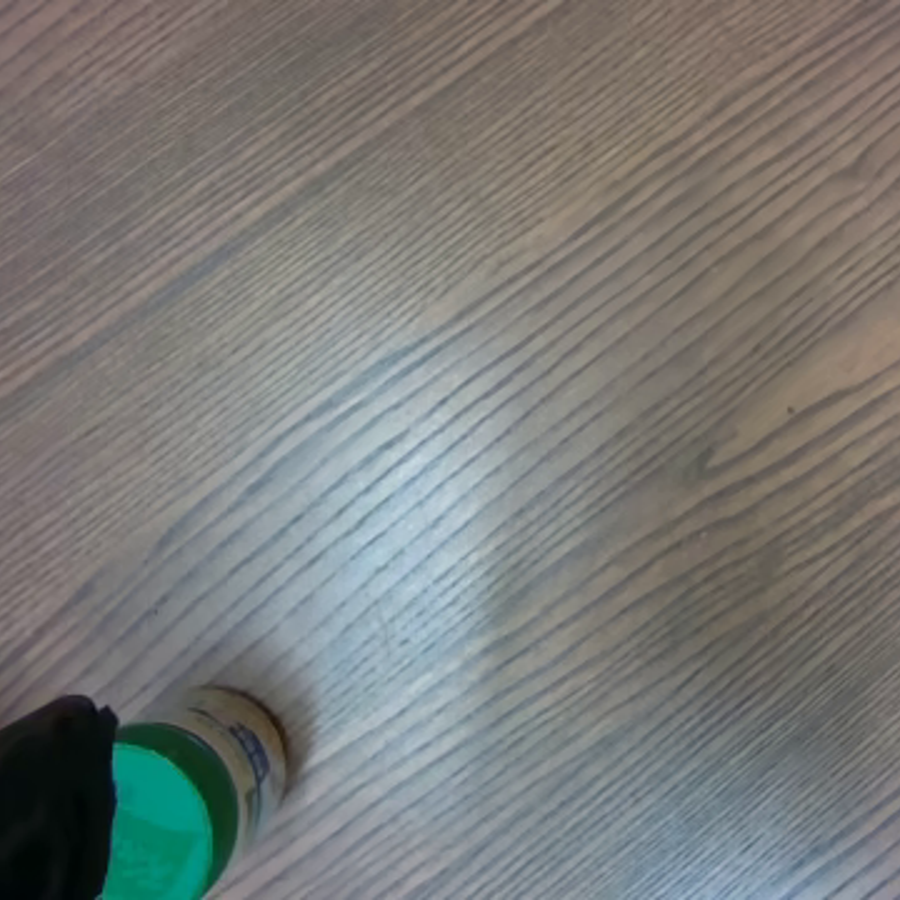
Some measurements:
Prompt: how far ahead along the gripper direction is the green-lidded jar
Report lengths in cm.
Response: 13.2cm

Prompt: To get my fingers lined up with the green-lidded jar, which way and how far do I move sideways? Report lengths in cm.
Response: left by 11.6cm

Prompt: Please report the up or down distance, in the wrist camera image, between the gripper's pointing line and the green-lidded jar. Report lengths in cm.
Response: down by 13.9cm

